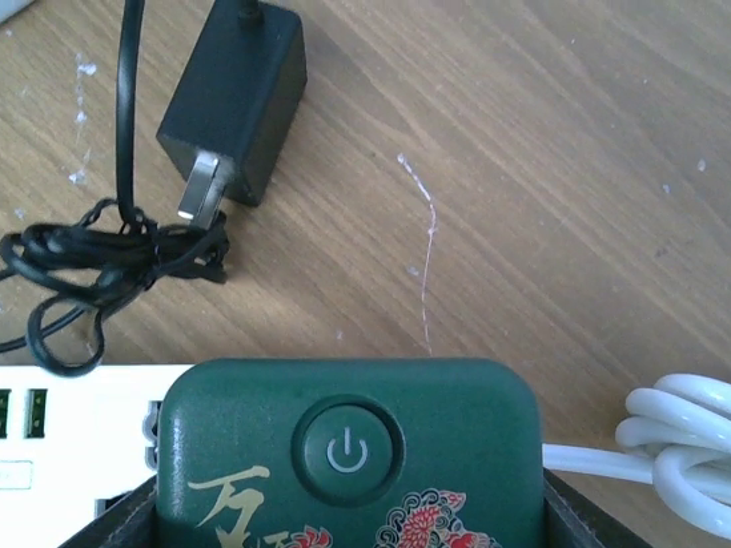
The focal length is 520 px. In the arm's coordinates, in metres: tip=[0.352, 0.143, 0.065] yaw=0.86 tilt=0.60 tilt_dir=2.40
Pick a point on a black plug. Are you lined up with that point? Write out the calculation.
Black plug: pixel (229, 116)
Where the gripper would land if lowered straight down: (348, 500)
Offset right in the picture ≈ -0.030 m
Offset up in the picture ≈ 0.092 m
Picture right, in the arm's axes = (cos(yaw), sin(yaw)) = (cos(0.86), sin(0.86)) = (0.652, 0.758)
Picture up, in the arm's axes = (-sin(yaw), cos(yaw)) = (-0.758, 0.652)
Move = offset right × picture right + offset up × picture up = -0.030 × (0.652, 0.758) + 0.092 × (-0.758, 0.652) = (-0.089, 0.037) m
Target = tip + move = (0.352, 0.143) + (-0.089, 0.037) = (0.263, 0.180) m
Distance to move = √((-0.089)² + 0.037²) = 0.096 m
Lined up (within 0.02 m)? 0.096 ≥ 0.02, so no
